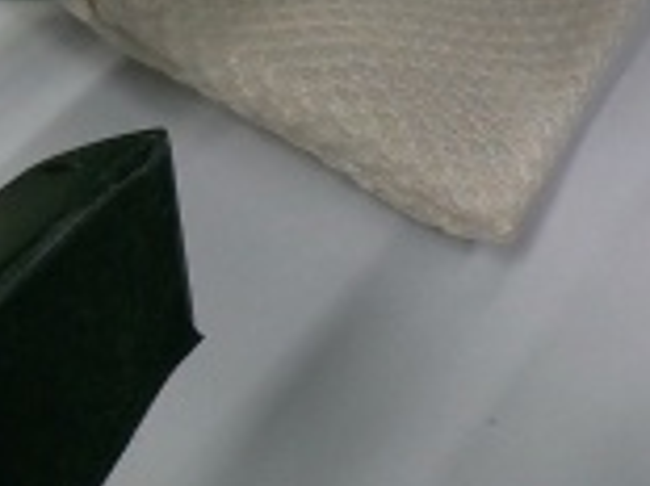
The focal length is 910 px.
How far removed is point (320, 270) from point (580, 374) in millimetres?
42

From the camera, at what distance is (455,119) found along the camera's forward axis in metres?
0.15

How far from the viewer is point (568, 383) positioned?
0.13 m

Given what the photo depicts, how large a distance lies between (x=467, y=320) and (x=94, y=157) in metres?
0.07

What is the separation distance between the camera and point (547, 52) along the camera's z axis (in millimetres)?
151

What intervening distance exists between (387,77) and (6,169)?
58 mm

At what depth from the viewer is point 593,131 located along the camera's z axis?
0.15 meters

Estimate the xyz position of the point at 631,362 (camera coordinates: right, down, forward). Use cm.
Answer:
(4.6, 1.9, 13.4)

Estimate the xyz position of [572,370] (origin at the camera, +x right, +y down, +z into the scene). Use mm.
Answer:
(37, 19, 134)

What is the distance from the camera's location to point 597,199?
0.14 m

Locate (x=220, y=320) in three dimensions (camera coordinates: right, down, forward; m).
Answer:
(-0.014, 0.011, 0.140)

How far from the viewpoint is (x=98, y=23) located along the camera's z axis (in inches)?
5.87

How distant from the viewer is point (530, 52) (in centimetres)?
15.1

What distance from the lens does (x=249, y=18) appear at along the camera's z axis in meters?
0.15

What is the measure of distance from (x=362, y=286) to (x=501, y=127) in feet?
0.11

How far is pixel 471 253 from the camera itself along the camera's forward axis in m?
0.14

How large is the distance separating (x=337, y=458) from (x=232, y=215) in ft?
0.13
